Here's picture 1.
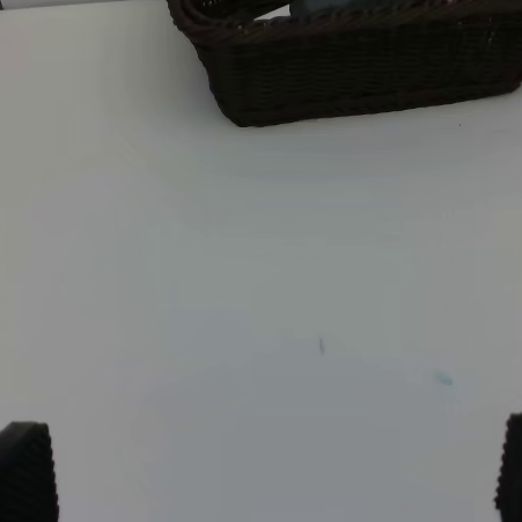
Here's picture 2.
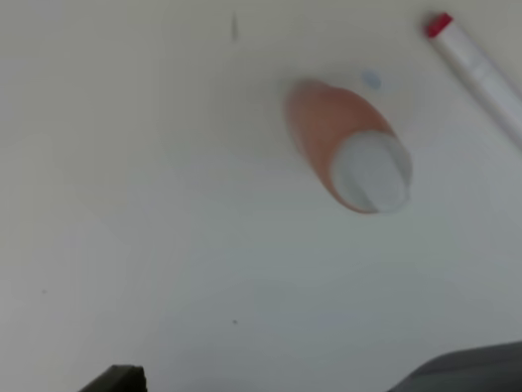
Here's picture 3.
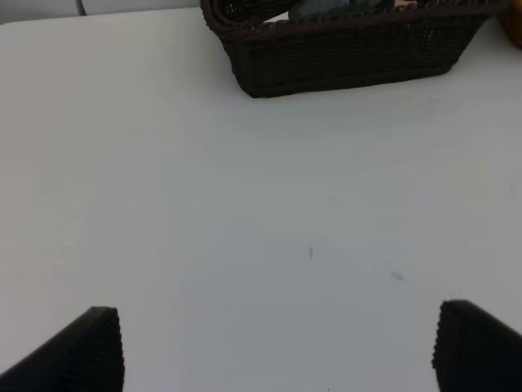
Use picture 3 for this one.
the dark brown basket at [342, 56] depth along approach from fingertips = 0.368 m
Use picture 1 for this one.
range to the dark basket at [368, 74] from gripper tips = 0.380 m
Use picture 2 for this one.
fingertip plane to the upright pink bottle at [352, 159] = 0.153 m
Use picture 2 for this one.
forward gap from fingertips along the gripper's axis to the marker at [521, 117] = 0.171 m
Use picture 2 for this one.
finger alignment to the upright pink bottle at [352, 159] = 0.010 m to the right, 0.004 m up
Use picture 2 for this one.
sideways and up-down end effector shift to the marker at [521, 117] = 0.088 m to the right, 0.018 m up
